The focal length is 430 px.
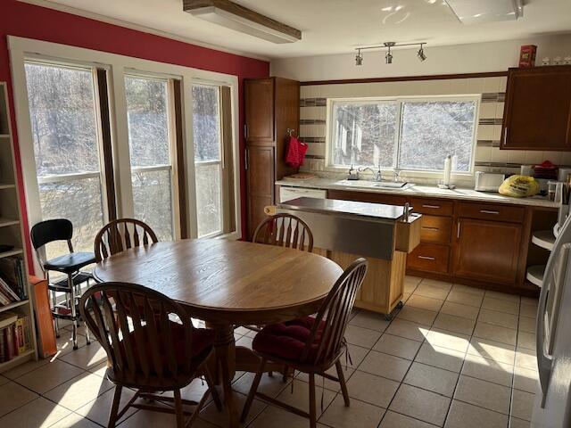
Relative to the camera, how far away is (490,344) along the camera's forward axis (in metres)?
3.03

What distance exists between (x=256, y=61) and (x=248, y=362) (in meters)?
3.82

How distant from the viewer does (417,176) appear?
4.78 metres

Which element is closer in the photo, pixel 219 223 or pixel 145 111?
pixel 145 111

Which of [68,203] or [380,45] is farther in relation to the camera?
[380,45]

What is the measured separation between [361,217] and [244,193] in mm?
2337

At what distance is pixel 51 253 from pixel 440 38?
12.7 feet

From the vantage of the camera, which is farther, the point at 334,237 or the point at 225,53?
the point at 225,53

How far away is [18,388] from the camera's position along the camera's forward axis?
247 centimetres

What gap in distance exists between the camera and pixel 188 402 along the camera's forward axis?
219 cm

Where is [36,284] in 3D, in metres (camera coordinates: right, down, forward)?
(-1.61, 0.46, 2.77)

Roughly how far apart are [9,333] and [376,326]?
2481mm

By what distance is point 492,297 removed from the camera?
3881 millimetres

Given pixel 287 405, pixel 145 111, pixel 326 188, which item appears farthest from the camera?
pixel 326 188

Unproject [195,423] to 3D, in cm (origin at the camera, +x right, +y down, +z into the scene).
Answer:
(-46, 107, 219)

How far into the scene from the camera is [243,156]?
5.17m

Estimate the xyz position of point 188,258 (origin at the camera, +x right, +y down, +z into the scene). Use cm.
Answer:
(-57, 26, 254)

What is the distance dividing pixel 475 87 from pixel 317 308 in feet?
11.3

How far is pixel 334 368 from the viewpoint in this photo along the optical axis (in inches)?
107

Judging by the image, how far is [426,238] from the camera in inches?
165

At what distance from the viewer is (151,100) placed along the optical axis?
4.00 metres

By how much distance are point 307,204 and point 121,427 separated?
2.07 metres

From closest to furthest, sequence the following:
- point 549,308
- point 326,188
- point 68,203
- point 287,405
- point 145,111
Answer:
point 549,308 → point 287,405 → point 68,203 → point 145,111 → point 326,188
